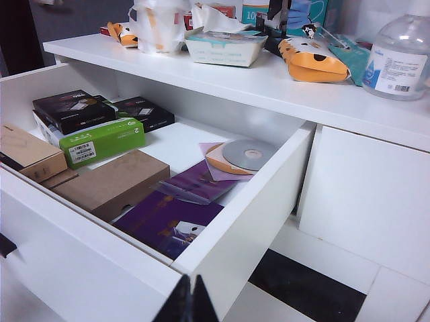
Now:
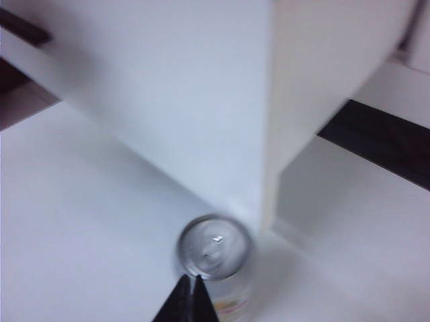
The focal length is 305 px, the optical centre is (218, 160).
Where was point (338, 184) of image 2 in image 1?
out of view
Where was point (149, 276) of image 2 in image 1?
out of view
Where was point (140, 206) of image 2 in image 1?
out of view
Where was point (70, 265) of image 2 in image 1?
out of view
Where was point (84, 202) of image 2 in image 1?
out of view
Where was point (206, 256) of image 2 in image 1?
out of view
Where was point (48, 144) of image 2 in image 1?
out of view
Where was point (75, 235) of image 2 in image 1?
out of view
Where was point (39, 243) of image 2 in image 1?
out of view
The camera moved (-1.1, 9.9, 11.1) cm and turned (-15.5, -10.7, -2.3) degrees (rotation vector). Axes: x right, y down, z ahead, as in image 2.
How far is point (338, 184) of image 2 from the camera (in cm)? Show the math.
Same point in image 1: out of view, so can't triangulate
Estimated depth ~ 40.1 cm
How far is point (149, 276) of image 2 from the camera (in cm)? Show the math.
Same point in image 1: out of view, so can't triangulate
Estimated depth ~ 32.7 cm
